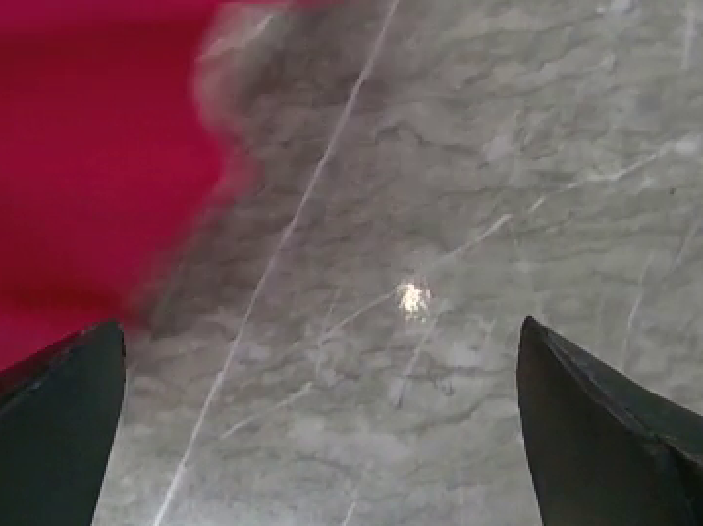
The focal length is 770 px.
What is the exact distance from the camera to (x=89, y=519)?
132mm

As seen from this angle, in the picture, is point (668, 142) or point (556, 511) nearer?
point (556, 511)

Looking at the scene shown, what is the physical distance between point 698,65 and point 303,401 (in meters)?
0.206

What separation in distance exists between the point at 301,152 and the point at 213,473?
0.143 meters

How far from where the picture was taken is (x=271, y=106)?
350mm

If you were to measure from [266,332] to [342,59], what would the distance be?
4.94 inches

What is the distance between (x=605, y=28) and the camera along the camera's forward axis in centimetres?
31.3

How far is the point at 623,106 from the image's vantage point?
1.000 ft

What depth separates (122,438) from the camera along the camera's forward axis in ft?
1.117

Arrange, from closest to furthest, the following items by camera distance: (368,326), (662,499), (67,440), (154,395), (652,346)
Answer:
(662,499), (67,440), (652,346), (368,326), (154,395)

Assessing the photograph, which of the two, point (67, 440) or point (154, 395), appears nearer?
point (67, 440)

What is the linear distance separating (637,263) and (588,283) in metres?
0.019

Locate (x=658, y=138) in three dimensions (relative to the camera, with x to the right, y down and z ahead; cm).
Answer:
(11.9, -4.8, 29.9)

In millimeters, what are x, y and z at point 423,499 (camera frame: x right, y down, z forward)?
(27, 91, 300)

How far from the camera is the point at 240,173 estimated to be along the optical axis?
1.141 ft

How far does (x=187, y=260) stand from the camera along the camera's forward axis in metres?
0.347

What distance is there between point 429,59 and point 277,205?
3.58 inches

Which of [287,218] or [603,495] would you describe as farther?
[287,218]

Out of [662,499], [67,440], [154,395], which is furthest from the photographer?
[154,395]

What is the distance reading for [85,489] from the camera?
0.423 ft

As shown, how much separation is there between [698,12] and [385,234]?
15.2 centimetres

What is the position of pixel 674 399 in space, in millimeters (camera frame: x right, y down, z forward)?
(117, 49, 281)

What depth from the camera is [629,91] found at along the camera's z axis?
0.305m
